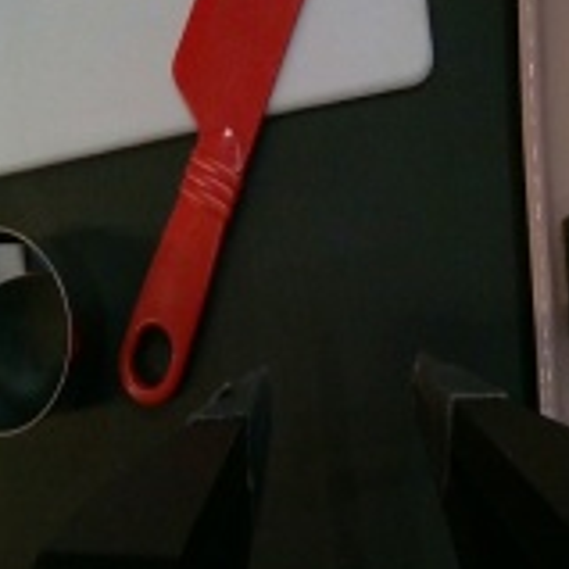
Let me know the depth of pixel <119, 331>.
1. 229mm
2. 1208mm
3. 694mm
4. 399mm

1

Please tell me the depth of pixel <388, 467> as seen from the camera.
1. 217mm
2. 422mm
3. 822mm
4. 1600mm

1

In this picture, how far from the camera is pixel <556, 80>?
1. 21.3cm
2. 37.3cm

1

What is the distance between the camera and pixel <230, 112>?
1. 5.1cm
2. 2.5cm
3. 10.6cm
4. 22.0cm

4

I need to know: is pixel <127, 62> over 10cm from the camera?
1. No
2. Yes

2

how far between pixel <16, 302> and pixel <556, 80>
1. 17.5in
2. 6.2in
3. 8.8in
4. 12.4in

3

